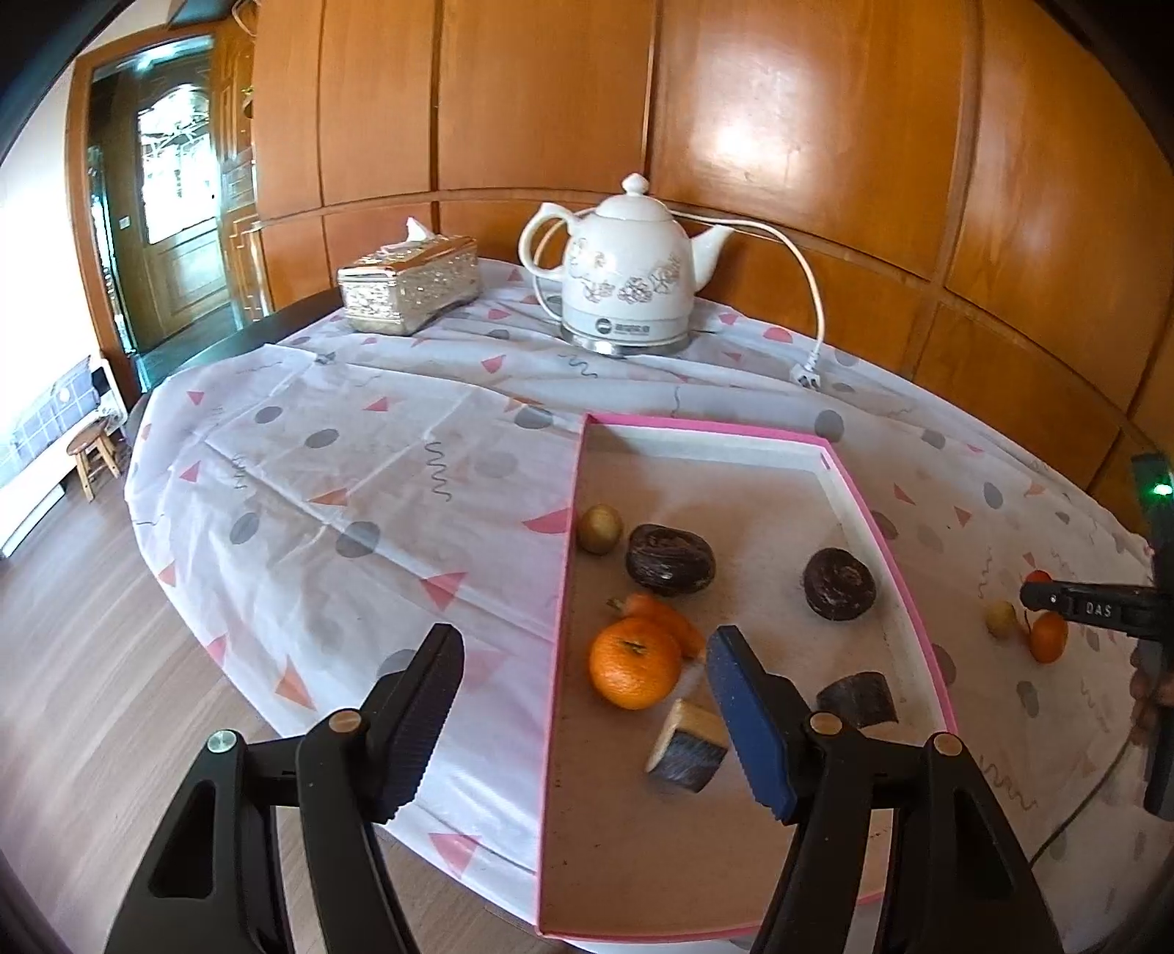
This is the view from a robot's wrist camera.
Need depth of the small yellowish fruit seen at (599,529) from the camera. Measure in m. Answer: around 0.237 meters
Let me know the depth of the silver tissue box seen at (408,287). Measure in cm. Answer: around 46.5 centimeters
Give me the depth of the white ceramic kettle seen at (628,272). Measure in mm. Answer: around 399 millimeters
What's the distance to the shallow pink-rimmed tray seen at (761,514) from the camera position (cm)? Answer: around 28.1 centimeters
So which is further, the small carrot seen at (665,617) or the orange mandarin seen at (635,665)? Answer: the small carrot
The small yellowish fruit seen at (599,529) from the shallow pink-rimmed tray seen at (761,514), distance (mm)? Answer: around 117 millimeters
